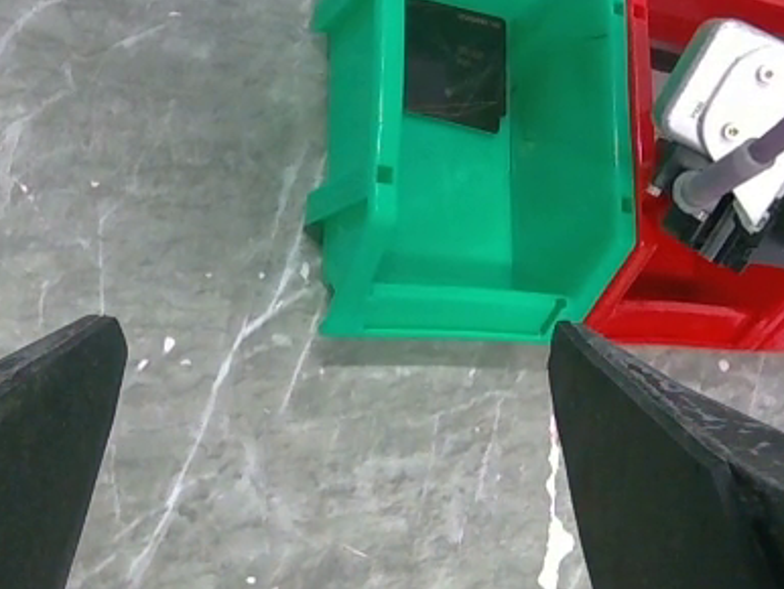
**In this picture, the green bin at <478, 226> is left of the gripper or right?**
right

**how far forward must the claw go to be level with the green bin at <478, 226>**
17.7 cm

